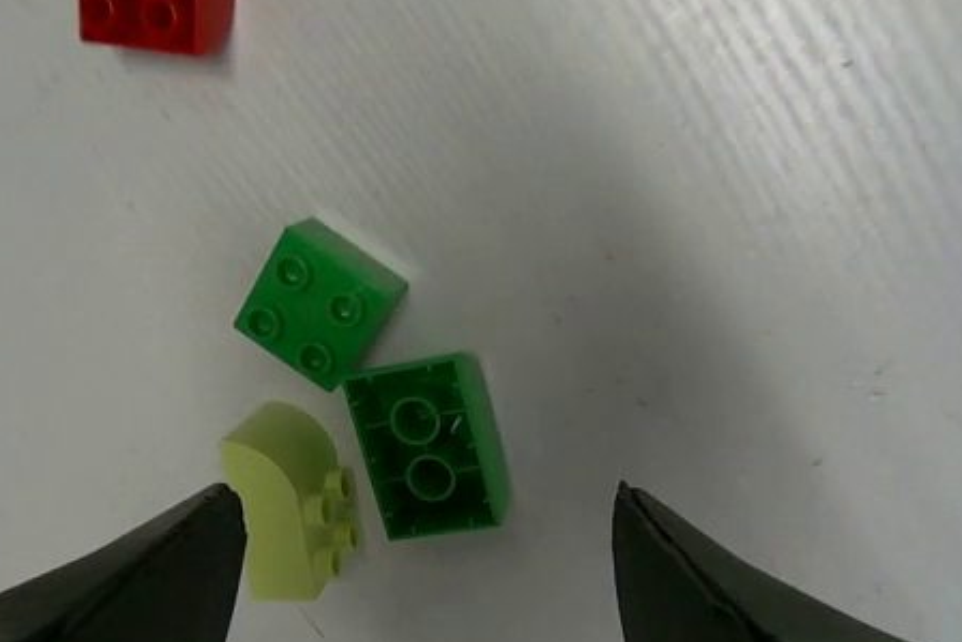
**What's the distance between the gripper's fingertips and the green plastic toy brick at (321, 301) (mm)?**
82 mm

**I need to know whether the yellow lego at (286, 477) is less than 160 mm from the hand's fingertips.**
yes

